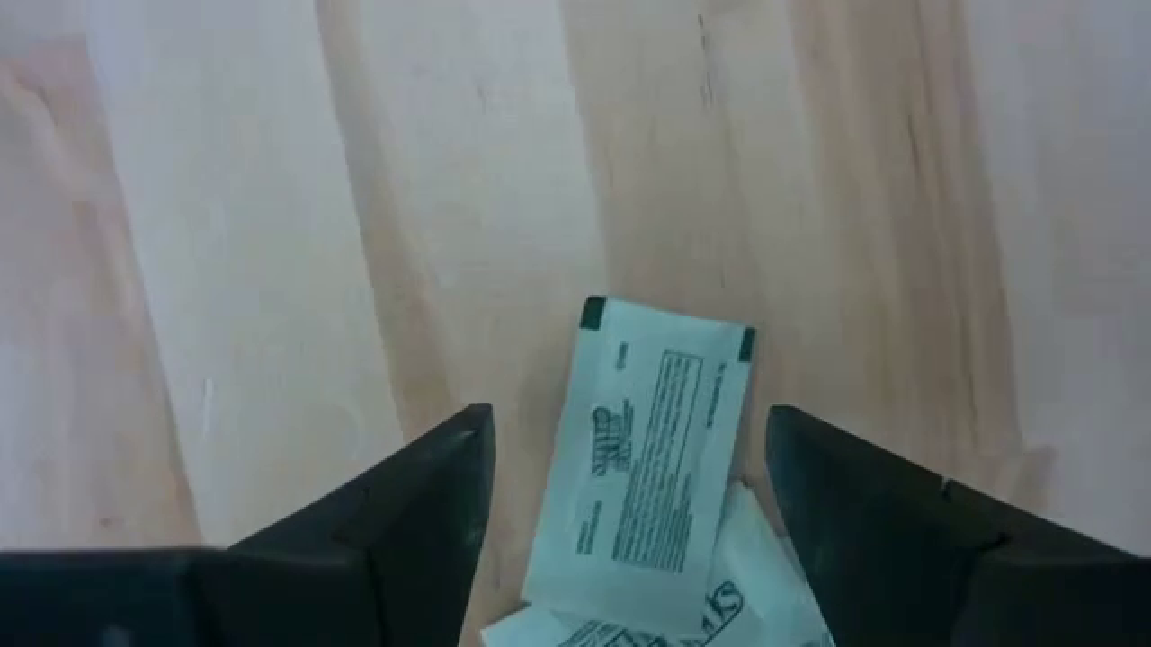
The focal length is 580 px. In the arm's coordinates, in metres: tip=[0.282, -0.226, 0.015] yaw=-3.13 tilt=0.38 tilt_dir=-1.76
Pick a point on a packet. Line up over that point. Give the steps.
Packet: pixel (651, 457)
Going straight down, the gripper lands at: (629, 426)
Gap right in the image ≈ 0.004 m
Gap up in the image ≈ -0.006 m
Image right, in the arm's axes = (cos(yaw), sin(yaw)) = (cos(-3.13), sin(-3.13)) = (-1.000, -0.012)
Image up, in the arm's axes = (-sin(yaw), cos(yaw)) = (0.012, -1.000)
Move = gap right · image right + gap up · image up = 0.004 · (-1.000, -0.012) + (-0.006) · (0.012, -1.000) = (-0.004, 0.006) m
Goal = tip + move = (0.282, -0.226) + (-0.004, 0.006) = (0.278, -0.220) m
Length of the move = √((-0.004)² + 0.006²) = 0.007 m
Lined up before the move (within 0.02 m)? 0.007 < 0.02, so yes
